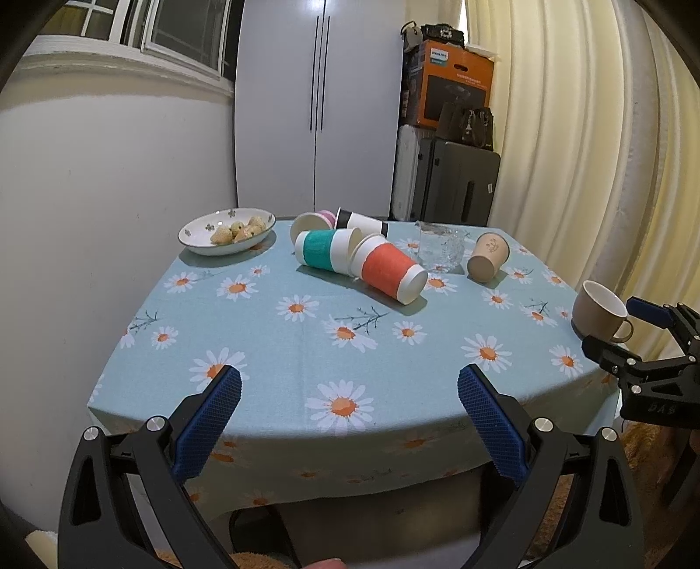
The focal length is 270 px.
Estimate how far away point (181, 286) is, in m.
0.363
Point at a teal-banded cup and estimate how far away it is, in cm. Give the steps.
Position in the image: (327, 250)
Edge pixels: (322, 268), (331, 230)
Size in the image = √((331 - 322)² + (268 - 230)²) = 39 px
Physical size ≈ 5.8 cm
Distance from the camera = focal length × physical size / size in the image = 270 × 5.8 / 39 = 40.2 cm
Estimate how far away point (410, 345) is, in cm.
30.0
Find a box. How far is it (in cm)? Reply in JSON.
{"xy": [443, 74], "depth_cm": 101.4}
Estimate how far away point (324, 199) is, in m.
1.645
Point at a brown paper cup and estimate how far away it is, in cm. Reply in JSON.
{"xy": [492, 250], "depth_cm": 41.0}
